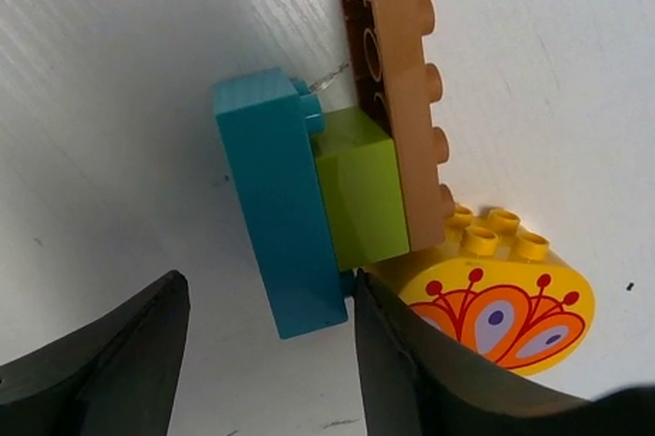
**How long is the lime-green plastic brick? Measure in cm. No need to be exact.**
4 centimeters

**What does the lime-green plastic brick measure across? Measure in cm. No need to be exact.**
2 centimeters

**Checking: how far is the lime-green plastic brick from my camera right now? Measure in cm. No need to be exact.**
13 centimeters

